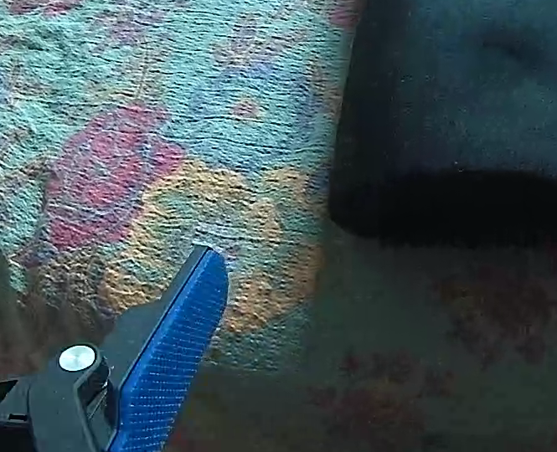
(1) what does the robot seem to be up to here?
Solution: maybe handling or smoothing fabric
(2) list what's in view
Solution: gripper finger, floral cloth, dark padded-looking object
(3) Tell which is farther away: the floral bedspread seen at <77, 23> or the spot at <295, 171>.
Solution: Farther: the floral bedspread seen at <77, 23>
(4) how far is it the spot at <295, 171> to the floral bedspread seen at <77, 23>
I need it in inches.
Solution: They're about 5.8 in apart.
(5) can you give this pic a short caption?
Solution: blue-padded gripper over flowery fabric
